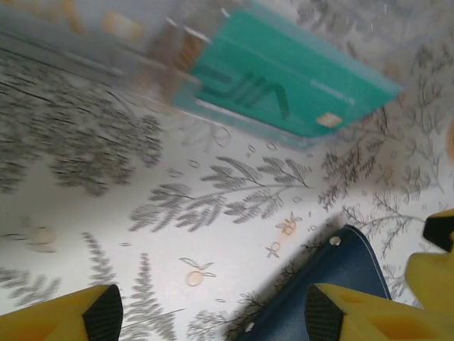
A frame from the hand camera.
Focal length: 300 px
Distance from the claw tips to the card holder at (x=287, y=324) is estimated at 4 inches.
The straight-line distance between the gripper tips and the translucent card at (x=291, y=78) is 3 inches.
